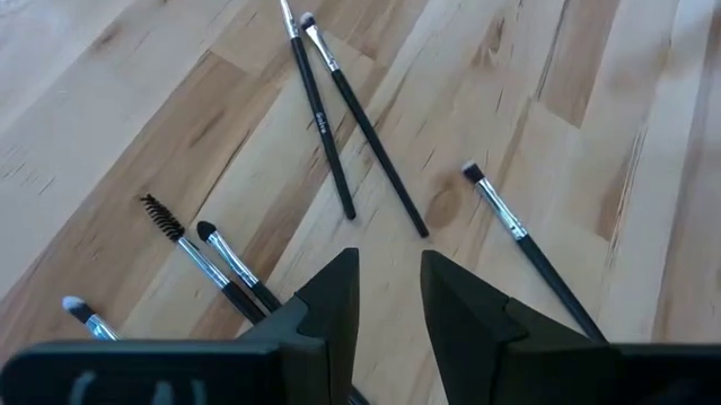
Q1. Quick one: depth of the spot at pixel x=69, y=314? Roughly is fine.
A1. roughly 15 cm

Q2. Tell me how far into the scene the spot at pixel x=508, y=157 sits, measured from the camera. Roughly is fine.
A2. roughly 23 cm

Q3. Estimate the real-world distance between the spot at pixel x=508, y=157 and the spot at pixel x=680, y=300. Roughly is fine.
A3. roughly 15 cm

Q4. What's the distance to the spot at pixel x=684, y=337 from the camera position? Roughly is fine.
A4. roughly 23 cm

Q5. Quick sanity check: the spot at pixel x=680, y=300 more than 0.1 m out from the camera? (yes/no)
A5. yes

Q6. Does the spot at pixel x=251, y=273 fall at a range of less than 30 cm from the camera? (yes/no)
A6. yes

